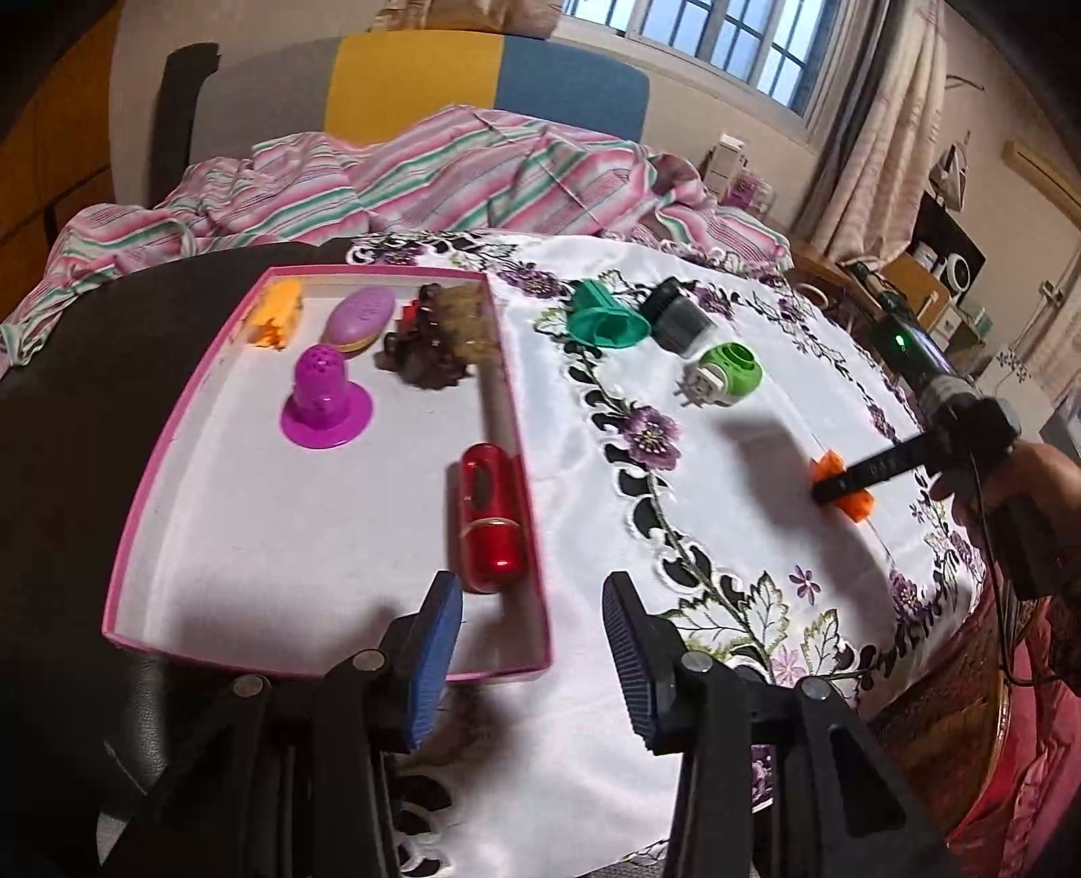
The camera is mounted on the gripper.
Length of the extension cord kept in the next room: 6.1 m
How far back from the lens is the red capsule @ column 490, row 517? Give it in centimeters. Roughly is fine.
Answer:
Around 18 cm
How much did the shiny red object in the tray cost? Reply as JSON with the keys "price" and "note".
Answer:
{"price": null, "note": "The photo can't show what it cost."}
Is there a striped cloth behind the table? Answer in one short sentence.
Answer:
Yes, there is a striped cloth behind the table.
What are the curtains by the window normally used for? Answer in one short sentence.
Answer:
They are normally used to block light and give privacy.
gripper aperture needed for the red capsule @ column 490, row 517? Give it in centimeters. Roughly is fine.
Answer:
Around 3 cm
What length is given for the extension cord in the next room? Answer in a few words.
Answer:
6.1 m
